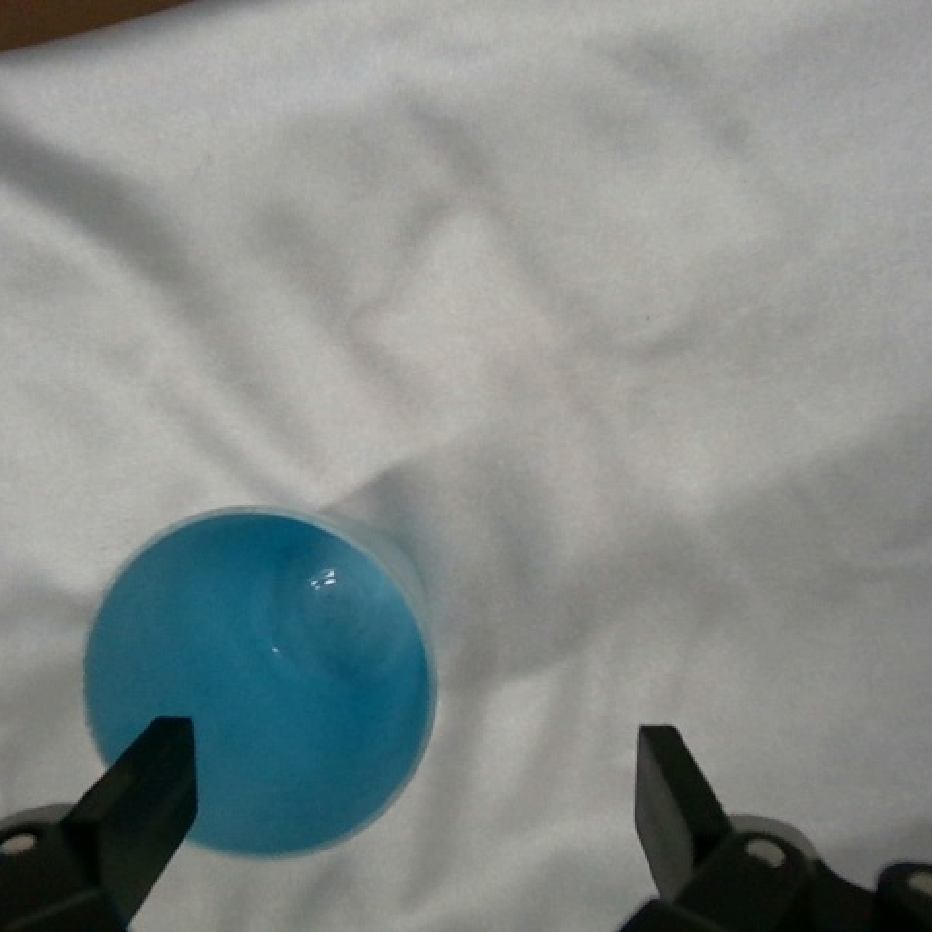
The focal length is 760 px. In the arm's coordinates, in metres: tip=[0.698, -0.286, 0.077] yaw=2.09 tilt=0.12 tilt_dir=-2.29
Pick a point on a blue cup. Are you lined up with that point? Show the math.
Blue cup: at (266, 626)
Where the gripper would land: (424, 735)
Error right in the image ~ -0.055 m
Error up in the image ~ 0.016 m
Image right, in the arm's axes = (cos(yaw), sin(yaw)) = (cos(2.09), sin(2.09)) = (-0.496, 0.868)
Image up, in the arm's axes = (-sin(yaw), cos(yaw)) = (-0.868, -0.496)
Move = error right * image right + error up * image up = -0.055 * (-0.496, 0.868) + 0.016 * (-0.868, -0.496) = (0.013, -0.056) m
Goal = tip + move = (0.698, -0.286) + (0.013, -0.056) = (0.711, -0.342) m
Length of the move = sqrt(0.013**2 + (-0.056)**2) = 0.057 m
Lined up (within 0.02 m)? 0.057 >= 0.02, so no
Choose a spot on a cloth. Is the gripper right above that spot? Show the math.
Cloth: at (663, 311)
Where the gripper would land: (424, 735)
Error right in the image ~ 0.072 m
Error up in the image ~ 0.114 m
Image right, in the arm's axes = (cos(yaw), sin(yaw)) = (cos(2.09), sin(2.09)) = (-0.496, 0.868)
Image up, in the arm's axes = (-sin(yaw), cos(yaw)) = (-0.868, -0.496)
Move = error right * image right + error up * image up = 0.072 * (-0.496, 0.868) + 0.114 * (-0.868, -0.496) = (-0.135, 0.006) m
Goal = tip + move = (0.698, -0.286) + (-0.135, 0.006) = (0.563, -0.280) m
Length of the move = sqrt((-0.135)**2 + 0.006**2) = 0.135 m
Lined up (within 0.02 m)? 0.135 >= 0.02, so no
